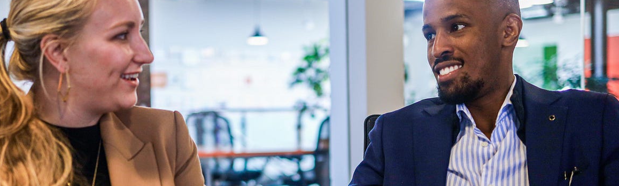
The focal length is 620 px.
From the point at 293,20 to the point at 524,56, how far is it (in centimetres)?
614

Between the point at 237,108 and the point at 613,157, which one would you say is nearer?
the point at 613,157

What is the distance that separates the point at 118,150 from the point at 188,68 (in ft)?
31.5

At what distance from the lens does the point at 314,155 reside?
557 cm

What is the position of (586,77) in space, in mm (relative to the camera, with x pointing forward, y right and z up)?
(4247, 1858, 106)

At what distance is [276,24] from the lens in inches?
454

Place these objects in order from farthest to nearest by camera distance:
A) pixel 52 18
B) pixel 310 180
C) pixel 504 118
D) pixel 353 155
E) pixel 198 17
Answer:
pixel 198 17
pixel 310 180
pixel 353 155
pixel 504 118
pixel 52 18

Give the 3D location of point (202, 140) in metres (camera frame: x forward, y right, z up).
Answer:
(6.42, -1.11, -0.49)

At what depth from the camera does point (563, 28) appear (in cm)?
502

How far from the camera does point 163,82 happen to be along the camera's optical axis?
10.6 meters

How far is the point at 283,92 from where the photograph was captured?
38.8 feet

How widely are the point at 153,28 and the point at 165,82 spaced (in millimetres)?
952

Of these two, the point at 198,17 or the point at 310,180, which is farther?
the point at 198,17

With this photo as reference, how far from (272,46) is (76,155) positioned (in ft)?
34.0

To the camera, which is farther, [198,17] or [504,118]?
[198,17]

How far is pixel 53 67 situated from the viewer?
127cm

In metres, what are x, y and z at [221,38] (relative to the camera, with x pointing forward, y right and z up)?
(10.98, -1.55, 0.96)

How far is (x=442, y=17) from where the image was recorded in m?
1.46

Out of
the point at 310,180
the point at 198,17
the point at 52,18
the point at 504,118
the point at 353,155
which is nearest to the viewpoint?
the point at 52,18

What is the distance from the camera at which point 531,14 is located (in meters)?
5.30

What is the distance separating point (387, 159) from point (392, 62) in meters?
0.92

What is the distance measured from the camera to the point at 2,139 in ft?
3.88

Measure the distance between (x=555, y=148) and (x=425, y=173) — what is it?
281 mm
